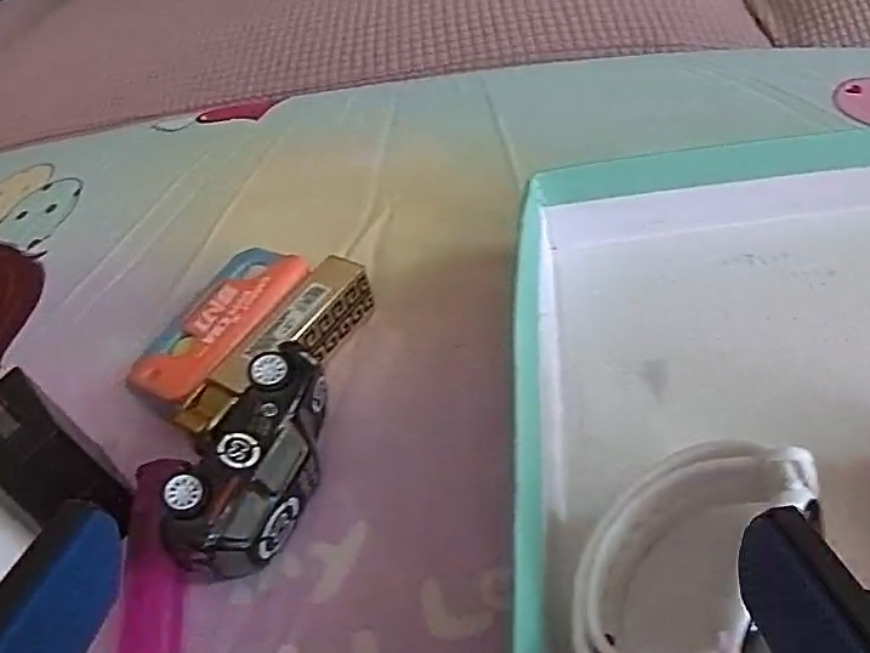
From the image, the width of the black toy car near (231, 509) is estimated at 3.3 cm.
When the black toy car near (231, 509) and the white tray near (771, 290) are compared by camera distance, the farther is the white tray.
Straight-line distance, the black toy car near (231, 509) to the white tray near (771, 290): 16.9 cm.
